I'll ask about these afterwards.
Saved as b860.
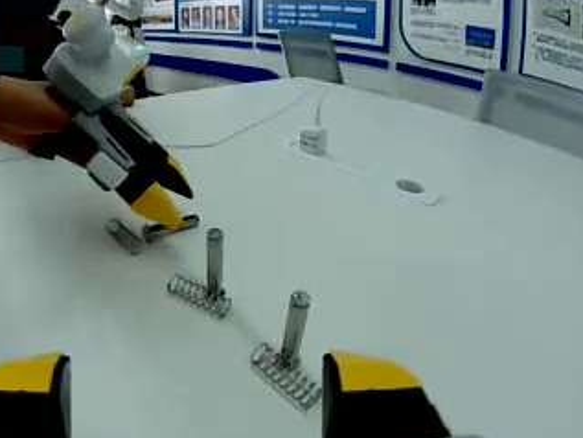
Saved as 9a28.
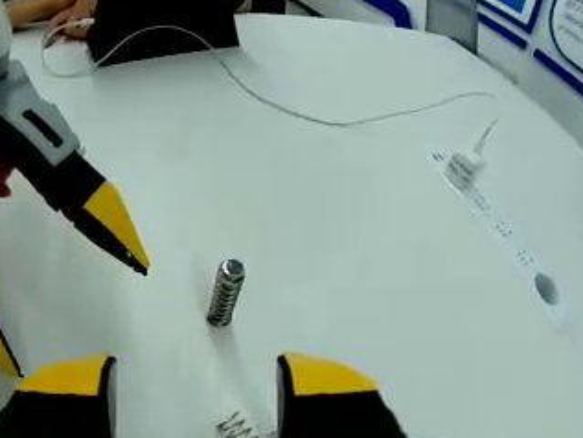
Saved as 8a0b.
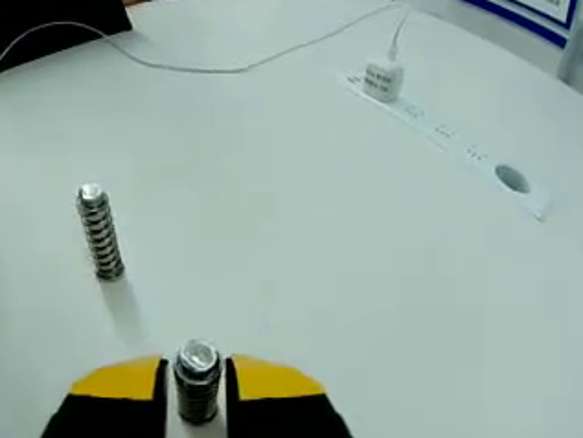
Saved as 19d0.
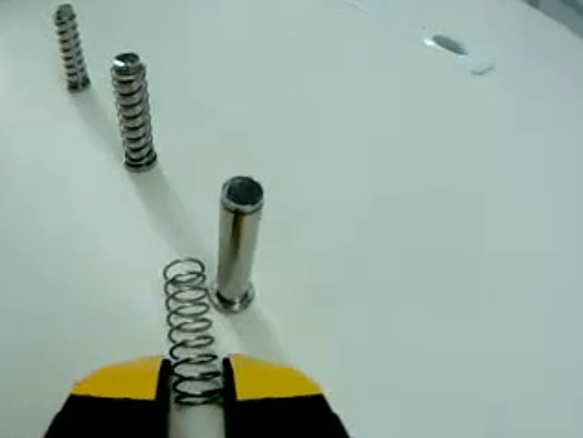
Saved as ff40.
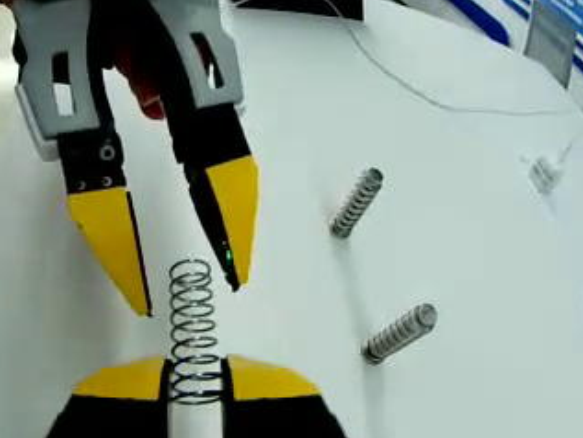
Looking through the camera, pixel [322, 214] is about 0.284 meters away.
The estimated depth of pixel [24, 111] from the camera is 0.107 meters.
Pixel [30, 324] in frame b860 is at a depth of 0.228 meters.
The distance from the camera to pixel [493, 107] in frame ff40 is 0.535 meters.
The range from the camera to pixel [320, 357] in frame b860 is 0.250 meters.
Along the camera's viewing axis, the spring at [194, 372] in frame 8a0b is 0.109 meters out.
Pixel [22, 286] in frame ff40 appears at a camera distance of 0.176 meters.
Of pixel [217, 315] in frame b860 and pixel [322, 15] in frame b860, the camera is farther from pixel [322, 15] in frame b860.
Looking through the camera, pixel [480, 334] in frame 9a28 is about 0.290 meters away.
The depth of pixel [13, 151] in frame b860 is 0.518 meters.
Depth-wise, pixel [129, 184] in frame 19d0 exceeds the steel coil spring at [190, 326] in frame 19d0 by 0.037 meters.
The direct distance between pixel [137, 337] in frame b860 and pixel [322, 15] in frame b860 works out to 2.595 meters.
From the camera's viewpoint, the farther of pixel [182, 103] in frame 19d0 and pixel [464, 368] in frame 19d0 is pixel [182, 103] in frame 19d0.
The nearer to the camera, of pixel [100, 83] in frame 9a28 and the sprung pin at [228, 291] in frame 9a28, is the sprung pin at [228, 291] in frame 9a28.
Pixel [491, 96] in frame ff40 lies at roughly 0.561 meters from the camera.
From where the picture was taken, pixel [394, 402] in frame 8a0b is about 0.167 meters away.
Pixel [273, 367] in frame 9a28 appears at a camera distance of 0.231 meters.
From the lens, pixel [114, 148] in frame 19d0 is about 0.182 meters away.
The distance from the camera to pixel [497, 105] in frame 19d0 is 0.280 meters.
